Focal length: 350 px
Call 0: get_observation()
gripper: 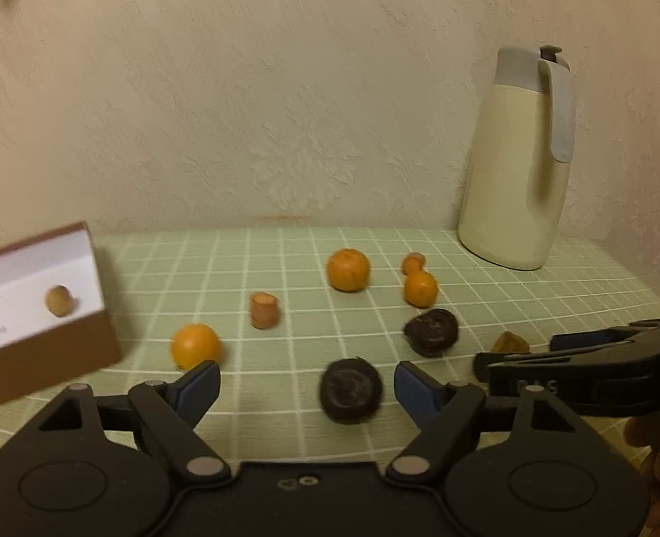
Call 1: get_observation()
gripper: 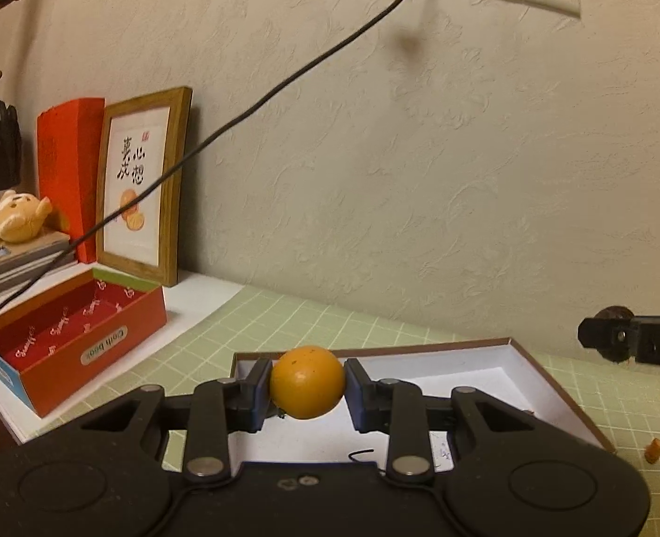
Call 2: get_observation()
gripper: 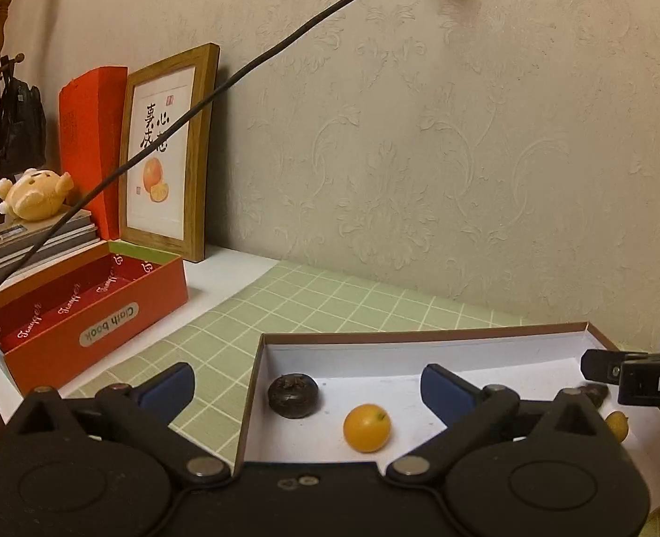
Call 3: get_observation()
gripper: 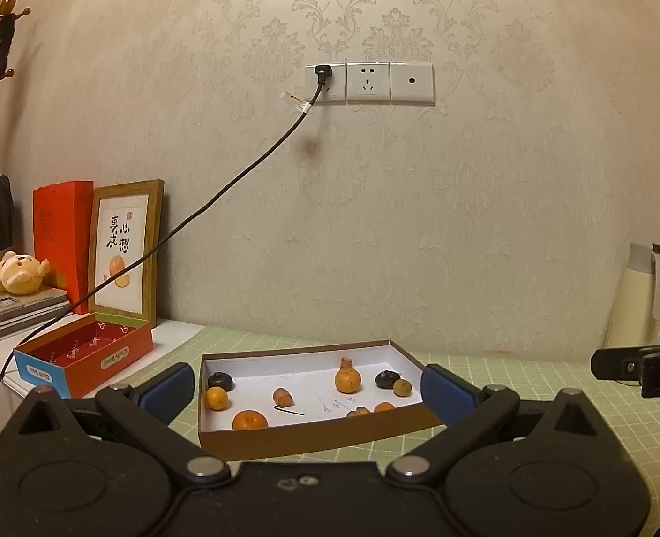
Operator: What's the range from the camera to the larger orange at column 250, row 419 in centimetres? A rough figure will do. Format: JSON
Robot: {"value_cm": 38}
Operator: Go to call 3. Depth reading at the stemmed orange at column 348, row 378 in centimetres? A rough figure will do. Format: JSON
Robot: {"value_cm": 51}
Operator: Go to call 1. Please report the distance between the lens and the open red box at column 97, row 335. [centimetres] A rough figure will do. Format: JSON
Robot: {"value_cm": 33}
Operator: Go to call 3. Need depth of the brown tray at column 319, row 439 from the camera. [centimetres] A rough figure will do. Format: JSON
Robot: {"value_cm": 37}
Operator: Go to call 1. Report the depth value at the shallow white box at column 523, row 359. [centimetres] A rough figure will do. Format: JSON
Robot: {"value_cm": 36}
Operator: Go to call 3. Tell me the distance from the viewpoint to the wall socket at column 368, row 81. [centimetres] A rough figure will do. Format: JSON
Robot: {"value_cm": 63}
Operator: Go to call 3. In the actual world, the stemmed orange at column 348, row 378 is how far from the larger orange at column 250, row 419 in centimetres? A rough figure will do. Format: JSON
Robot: {"value_cm": 18}
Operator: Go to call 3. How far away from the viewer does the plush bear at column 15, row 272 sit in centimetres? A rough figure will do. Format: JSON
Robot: {"value_cm": 65}
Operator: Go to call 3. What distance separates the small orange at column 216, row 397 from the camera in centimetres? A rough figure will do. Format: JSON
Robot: {"value_cm": 44}
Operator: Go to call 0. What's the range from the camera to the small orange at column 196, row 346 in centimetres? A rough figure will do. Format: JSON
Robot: {"value_cm": 21}
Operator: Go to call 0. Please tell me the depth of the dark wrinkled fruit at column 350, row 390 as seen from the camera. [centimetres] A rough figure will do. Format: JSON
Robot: {"value_cm": 19}
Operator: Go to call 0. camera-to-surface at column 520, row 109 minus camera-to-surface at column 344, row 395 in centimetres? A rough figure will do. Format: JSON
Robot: {"value_cm": 13}
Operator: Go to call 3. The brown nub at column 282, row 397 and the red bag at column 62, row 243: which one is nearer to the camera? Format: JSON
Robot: {"value": "brown nub"}
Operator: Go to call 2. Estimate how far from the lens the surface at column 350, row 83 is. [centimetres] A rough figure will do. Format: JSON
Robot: {"value_cm": 41}
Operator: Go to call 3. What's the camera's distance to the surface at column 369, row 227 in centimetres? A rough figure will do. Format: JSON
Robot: {"value_cm": 69}
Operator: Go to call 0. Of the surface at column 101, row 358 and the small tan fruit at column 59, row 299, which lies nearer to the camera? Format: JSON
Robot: {"value": "surface at column 101, row 358"}
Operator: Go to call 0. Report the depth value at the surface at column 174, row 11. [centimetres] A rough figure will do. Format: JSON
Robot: {"value_cm": 31}
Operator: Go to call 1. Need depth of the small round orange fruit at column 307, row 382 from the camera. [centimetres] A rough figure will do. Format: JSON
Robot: {"value_cm": 13}
